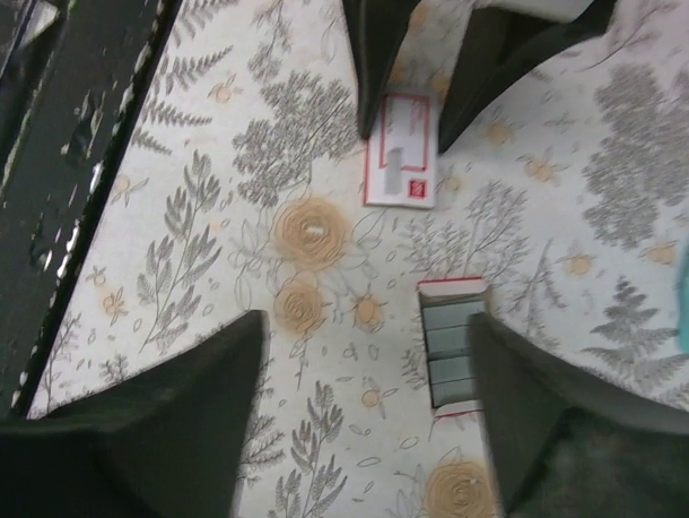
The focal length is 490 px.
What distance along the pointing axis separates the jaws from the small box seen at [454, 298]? 7.7 cm
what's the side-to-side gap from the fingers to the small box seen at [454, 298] right: 4.8 cm
